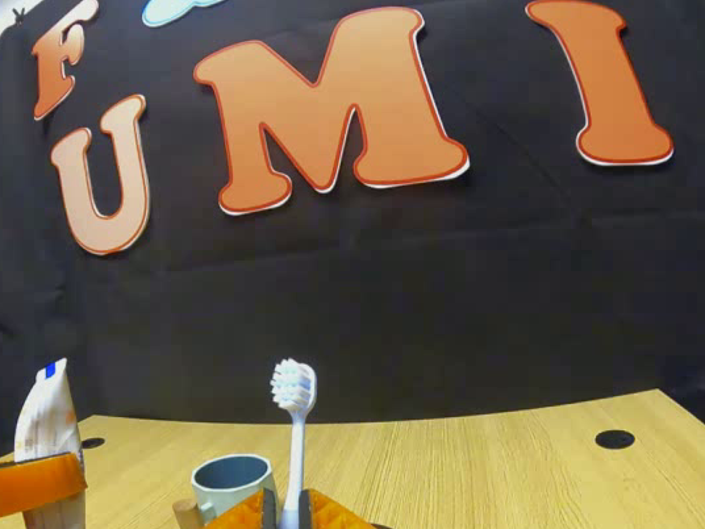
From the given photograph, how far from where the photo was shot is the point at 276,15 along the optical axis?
1.821 ft

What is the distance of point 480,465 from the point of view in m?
0.45

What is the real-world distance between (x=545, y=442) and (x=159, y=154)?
769 millimetres

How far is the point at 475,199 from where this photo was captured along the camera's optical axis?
52.9cm

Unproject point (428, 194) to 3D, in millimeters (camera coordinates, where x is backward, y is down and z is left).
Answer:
(-544, -106, -101)

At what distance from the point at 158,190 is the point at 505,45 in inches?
23.72

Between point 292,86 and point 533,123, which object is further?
point 292,86

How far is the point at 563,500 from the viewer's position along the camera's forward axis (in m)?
0.33

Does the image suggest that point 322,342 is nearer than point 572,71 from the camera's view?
No

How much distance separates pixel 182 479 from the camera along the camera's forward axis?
0.47m

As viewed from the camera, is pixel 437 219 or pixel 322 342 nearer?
pixel 437 219

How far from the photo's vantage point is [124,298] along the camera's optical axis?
70.8 cm

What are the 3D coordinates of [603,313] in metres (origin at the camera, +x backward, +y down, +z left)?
(-0.509, 0.064, -0.353)

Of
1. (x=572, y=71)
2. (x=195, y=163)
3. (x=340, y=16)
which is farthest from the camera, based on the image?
(x=195, y=163)

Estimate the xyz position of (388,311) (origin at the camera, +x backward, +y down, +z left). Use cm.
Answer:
(-59.1, 7.4, -5.2)

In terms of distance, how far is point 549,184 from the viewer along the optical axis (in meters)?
0.50

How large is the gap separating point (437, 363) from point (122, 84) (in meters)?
0.79

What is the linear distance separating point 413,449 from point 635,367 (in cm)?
36.5

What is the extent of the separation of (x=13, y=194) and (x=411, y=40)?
907 mm

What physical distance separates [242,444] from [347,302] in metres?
0.30

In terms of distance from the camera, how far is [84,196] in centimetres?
70.7

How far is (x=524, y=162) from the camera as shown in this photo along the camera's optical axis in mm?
502

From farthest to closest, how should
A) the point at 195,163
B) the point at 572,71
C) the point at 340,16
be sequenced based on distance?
the point at 195,163, the point at 340,16, the point at 572,71
